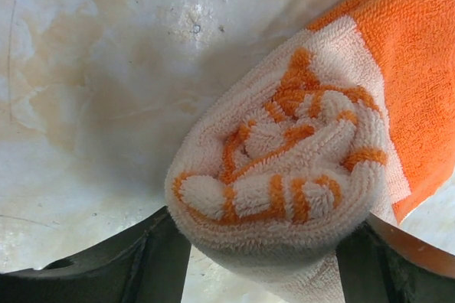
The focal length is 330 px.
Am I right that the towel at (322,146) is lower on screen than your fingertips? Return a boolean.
False
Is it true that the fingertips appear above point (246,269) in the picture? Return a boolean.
True
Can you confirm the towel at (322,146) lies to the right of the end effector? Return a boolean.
True
